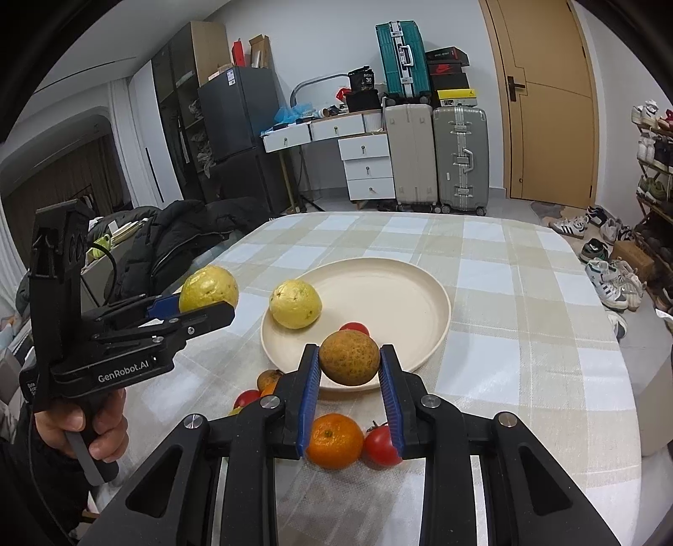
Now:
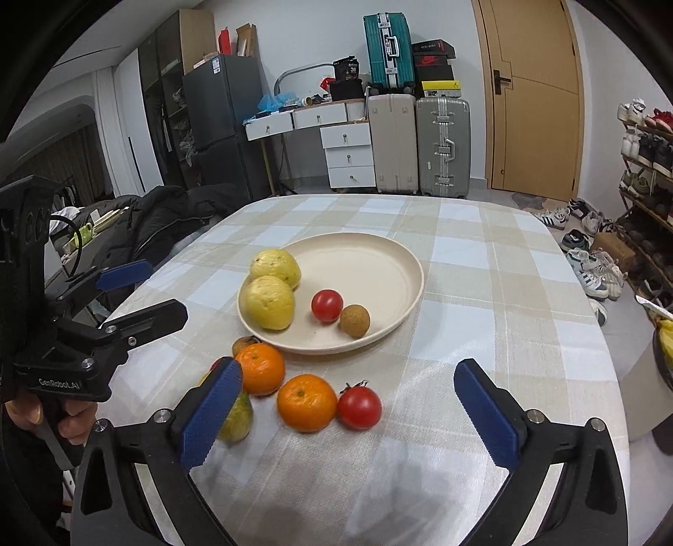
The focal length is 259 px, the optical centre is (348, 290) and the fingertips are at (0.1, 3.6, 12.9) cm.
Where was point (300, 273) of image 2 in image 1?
[323, 307]
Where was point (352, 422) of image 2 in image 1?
[378, 460]
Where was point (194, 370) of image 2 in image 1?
[218, 399]
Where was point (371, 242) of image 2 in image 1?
[396, 268]
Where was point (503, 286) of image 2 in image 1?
[528, 313]
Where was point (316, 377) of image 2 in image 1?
[344, 416]
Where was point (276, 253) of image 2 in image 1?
[297, 285]
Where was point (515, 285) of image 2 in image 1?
[540, 311]
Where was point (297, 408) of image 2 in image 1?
[325, 449]
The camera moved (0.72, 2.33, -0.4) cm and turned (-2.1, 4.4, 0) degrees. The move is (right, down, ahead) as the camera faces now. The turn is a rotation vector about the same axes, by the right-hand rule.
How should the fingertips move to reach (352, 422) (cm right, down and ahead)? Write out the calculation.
Same point in image 1: (378, 460)
Lens distortion: too large to triangulate
Depth: about 16.4 cm
Right of the camera: about 0.3 cm
Down from the camera: about 9.2 cm
From the fingertips = (right, down, depth) - fingertips = (0.3, 9.2, 16.4) - (0.1, 3.6, 12.9) = (0.2, 5.6, 3.5) cm
Is that point where the fingertips would close? no
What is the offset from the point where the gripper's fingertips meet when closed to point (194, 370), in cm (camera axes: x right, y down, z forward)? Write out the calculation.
Same point in image 1: (218, 399)
Lens distortion: too large to triangulate
Depth: about 23.1 cm
Right of the camera: about -16.5 cm
Down from the camera: about 8.5 cm
From the fingertips = (right, down, depth) - fingertips = (-16.5, 8.5, 23.1) - (0.1, 3.6, 12.9) = (-16.6, 4.9, 10.2) cm
Is that point where the fingertips would close? no
